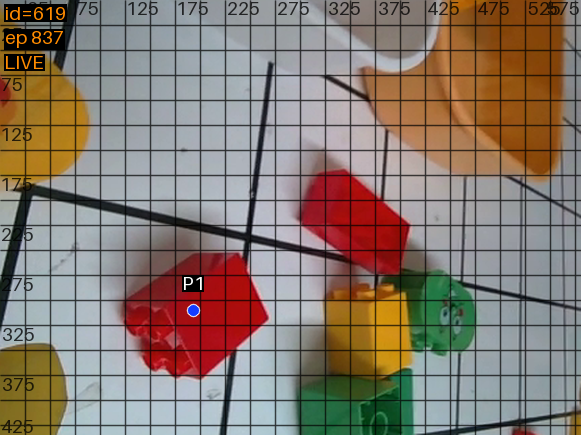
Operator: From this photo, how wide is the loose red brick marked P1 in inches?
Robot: 2 inches.
